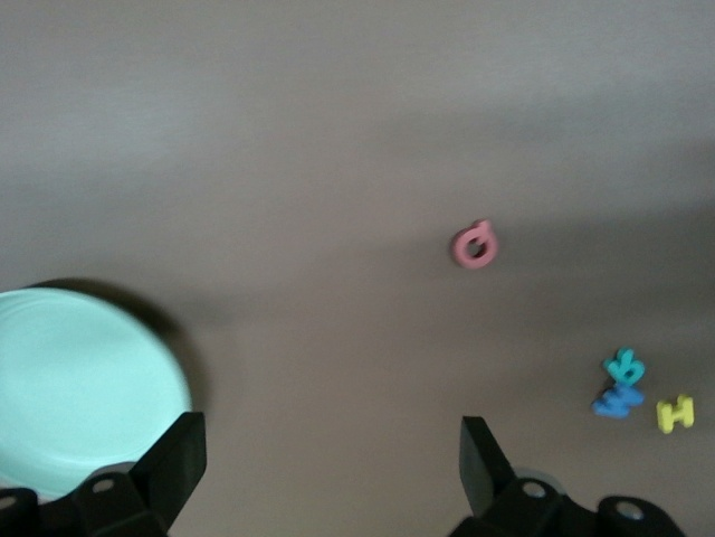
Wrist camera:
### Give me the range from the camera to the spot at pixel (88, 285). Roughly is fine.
34 cm.

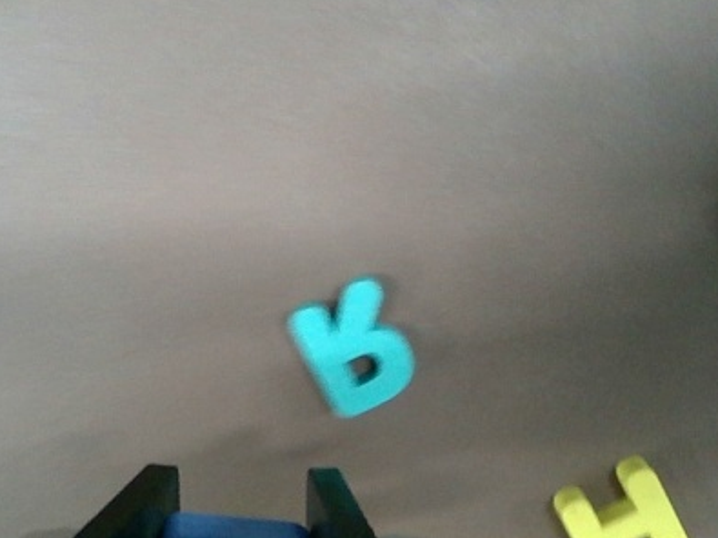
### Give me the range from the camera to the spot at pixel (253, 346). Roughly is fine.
20 cm.

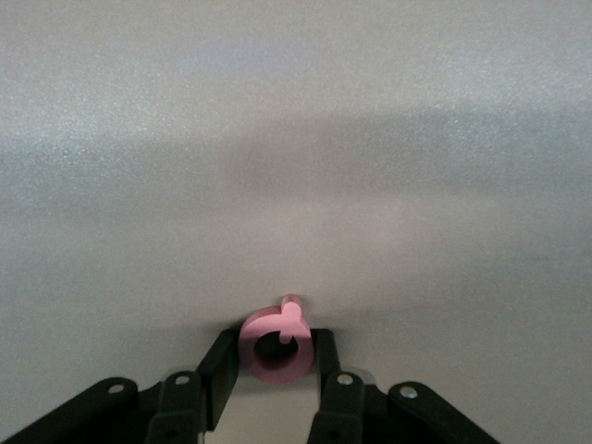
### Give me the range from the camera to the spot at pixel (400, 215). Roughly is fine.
14 cm.

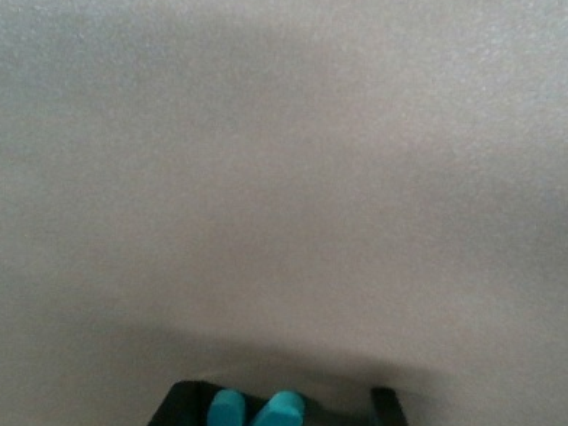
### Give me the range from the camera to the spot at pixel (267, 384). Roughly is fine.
15 cm.

